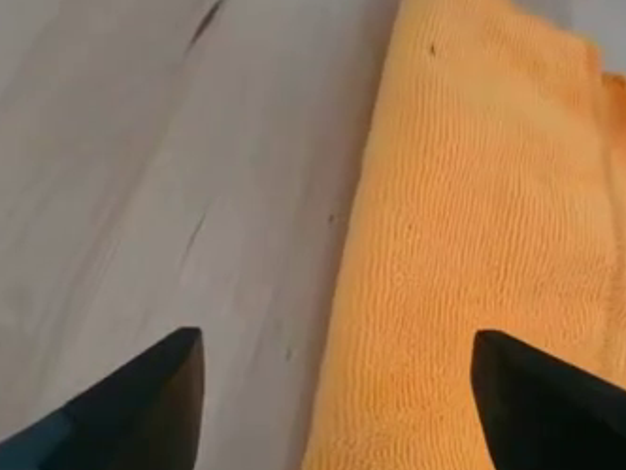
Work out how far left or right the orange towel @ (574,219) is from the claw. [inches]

Right by 3.5 inches

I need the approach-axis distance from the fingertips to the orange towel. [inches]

Roughly 3.9 inches

